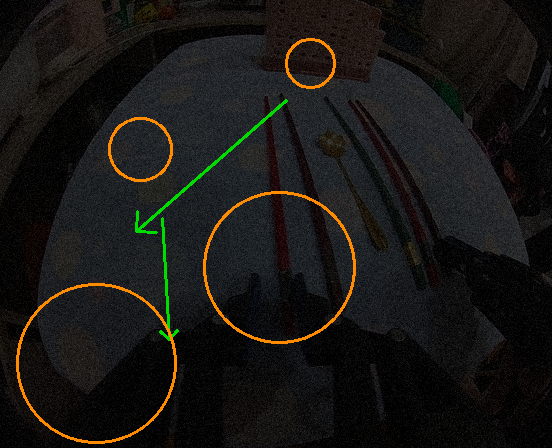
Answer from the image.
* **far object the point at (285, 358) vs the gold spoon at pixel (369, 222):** the gold spoon at pixel (369, 222)
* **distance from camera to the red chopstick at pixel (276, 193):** 6.2in
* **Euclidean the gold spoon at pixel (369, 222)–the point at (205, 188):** 5.1in
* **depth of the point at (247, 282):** 5.0in
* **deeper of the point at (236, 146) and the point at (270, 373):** the point at (236, 146)
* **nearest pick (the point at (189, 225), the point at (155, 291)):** the point at (155, 291)
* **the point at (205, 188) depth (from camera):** 6.1in
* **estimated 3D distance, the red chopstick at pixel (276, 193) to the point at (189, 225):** 2.7in
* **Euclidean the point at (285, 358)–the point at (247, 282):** 2.1in
